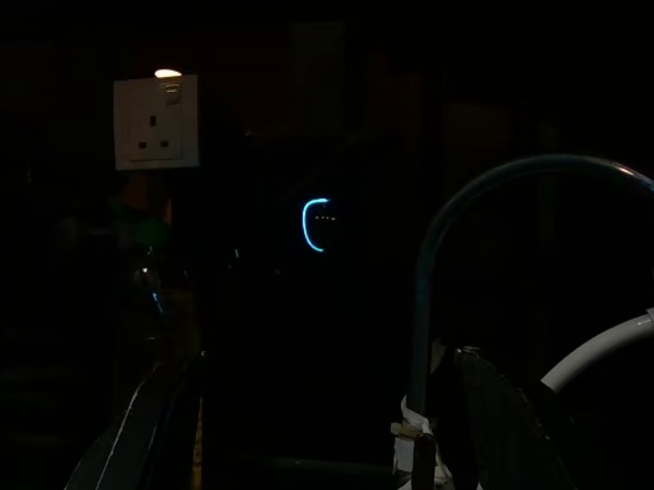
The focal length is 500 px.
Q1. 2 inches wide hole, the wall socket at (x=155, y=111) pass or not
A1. no

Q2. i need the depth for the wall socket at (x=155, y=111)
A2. 45 centimeters

